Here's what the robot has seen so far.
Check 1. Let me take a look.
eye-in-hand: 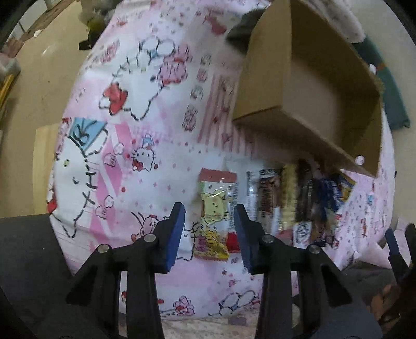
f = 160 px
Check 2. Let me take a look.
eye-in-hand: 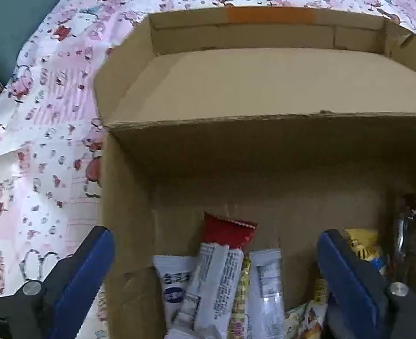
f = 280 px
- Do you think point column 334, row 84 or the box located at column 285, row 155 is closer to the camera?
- Point column 334, row 84.
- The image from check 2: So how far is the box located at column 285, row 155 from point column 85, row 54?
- About 13.6 inches.
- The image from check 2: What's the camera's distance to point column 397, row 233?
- About 7.7 inches.
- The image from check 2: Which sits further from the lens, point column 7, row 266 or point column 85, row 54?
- Point column 85, row 54.
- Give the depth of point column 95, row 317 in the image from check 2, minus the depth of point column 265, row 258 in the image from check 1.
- 5.9 inches.
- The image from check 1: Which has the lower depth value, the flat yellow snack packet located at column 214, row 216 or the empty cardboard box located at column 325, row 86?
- The flat yellow snack packet.
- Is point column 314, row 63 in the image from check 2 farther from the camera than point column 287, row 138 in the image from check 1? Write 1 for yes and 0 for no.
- 1
